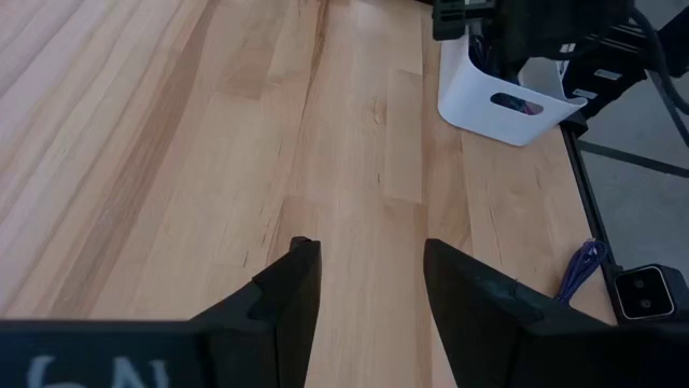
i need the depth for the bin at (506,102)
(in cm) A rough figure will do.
I'd say 39 cm.
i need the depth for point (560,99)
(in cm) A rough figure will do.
I'd say 38 cm.
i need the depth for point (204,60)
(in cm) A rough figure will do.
I'd say 38 cm.
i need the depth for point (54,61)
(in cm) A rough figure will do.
I'd say 33 cm.
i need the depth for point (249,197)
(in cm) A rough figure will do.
I'd say 31 cm.
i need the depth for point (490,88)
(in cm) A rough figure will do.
I'd say 37 cm.
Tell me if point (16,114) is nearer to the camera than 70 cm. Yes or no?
yes
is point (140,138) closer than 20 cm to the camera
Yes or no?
no
